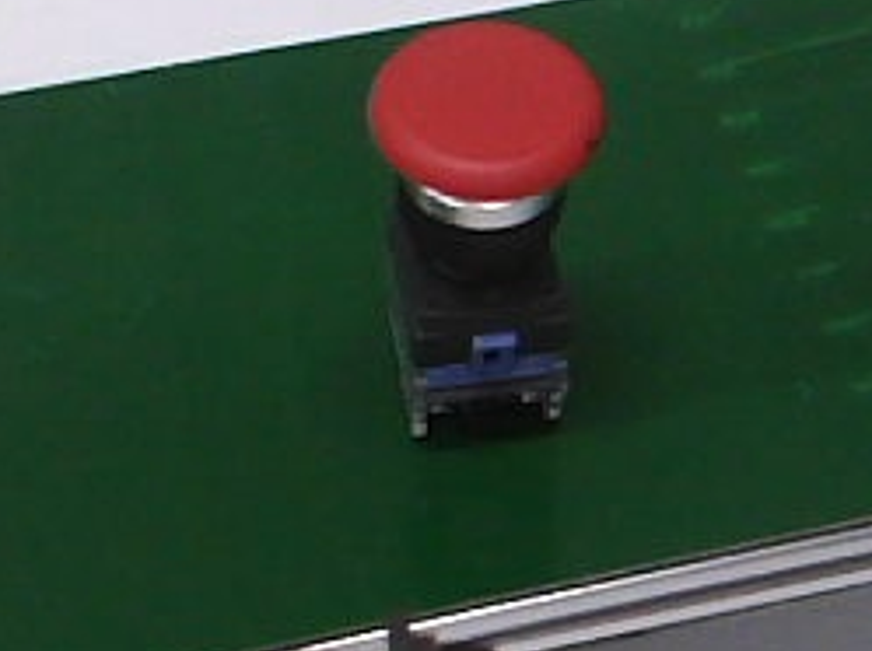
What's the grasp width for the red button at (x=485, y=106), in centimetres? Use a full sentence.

The real-world width of the red button at (x=485, y=106) is close to 3.7 centimetres.

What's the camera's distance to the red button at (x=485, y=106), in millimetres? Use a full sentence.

From the viewpoint of this photo, the red button at (x=485, y=106) is 272 millimetres away.

